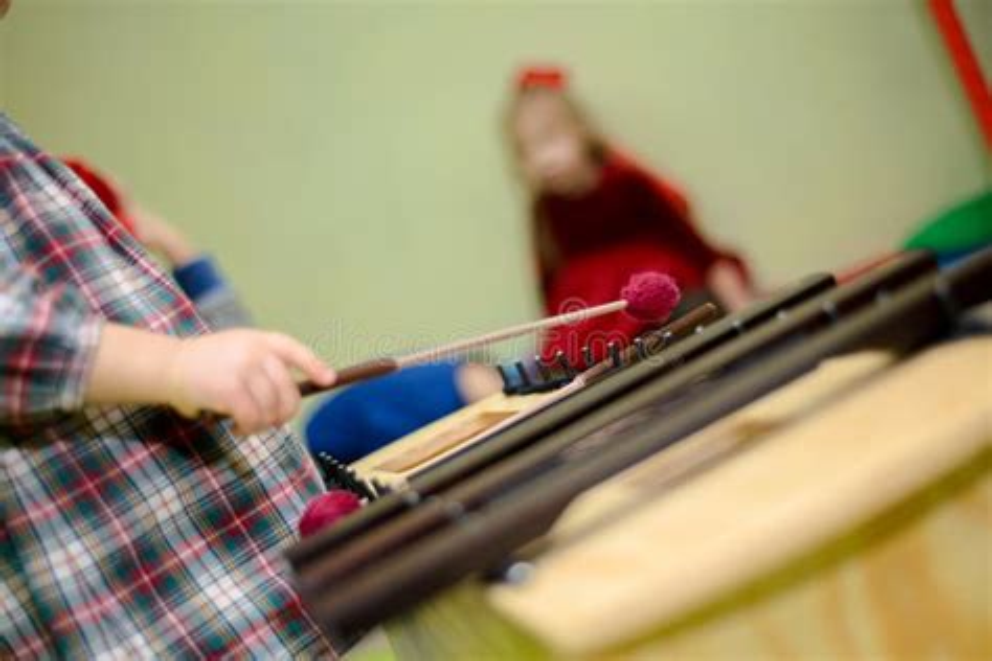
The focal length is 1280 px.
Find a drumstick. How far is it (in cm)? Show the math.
Location: (630, 302)
Edges: (300, 390), (677, 289)
Span in the image = sqrt((677 - 300)^2 + (390 - 289)^2) = 390 px
Actual span: about 27.5 cm
Distance = focal length * actual span / span in the image = 1280 * 27.5 / 390 = 90.3 cm
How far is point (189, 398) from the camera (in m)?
0.744
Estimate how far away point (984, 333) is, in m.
0.690
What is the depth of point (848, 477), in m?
0.594
